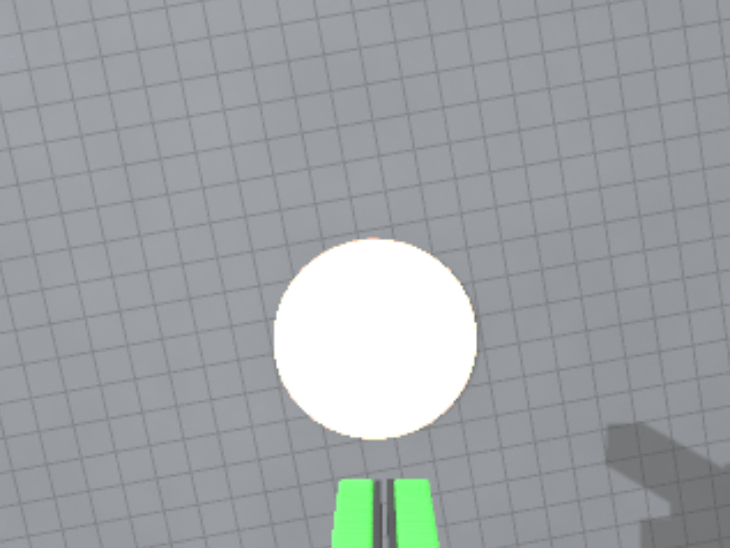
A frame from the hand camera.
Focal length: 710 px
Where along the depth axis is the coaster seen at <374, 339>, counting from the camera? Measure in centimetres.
Close to 35.2 cm.
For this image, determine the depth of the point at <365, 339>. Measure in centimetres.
35.2 cm or so.
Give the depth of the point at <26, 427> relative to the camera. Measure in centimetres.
36.2 cm from the camera.
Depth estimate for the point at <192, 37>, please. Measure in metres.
It's 0.334 m away.
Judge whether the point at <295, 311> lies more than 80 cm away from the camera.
no
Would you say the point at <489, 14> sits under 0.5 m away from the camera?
yes
